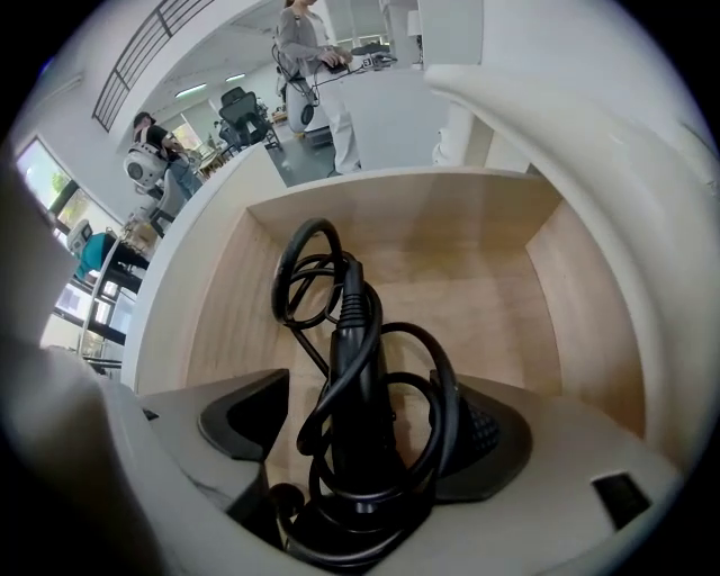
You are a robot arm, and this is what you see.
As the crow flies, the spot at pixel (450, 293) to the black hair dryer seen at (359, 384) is 3.8 inches.
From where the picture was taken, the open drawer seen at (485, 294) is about 4.7 inches away.
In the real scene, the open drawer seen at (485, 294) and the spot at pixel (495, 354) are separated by 1.9 inches, point to point.
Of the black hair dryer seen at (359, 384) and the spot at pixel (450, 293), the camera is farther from the spot at pixel (450, 293).
